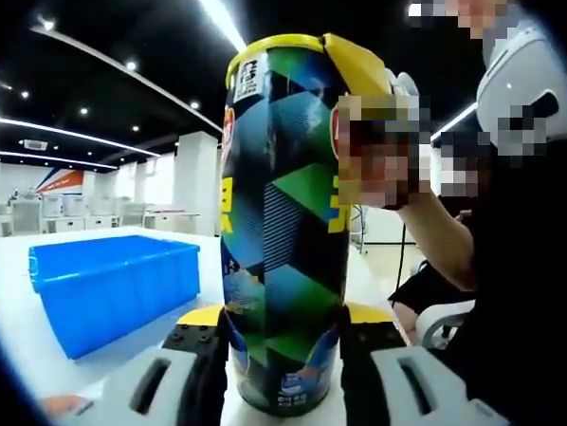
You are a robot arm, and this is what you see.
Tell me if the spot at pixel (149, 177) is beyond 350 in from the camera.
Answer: No
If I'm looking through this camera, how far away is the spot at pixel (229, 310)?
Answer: 3 in
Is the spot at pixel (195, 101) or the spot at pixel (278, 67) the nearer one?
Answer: The spot at pixel (278, 67)
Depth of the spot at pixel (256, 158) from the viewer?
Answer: 3 in
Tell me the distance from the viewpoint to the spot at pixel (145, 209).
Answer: 91 in
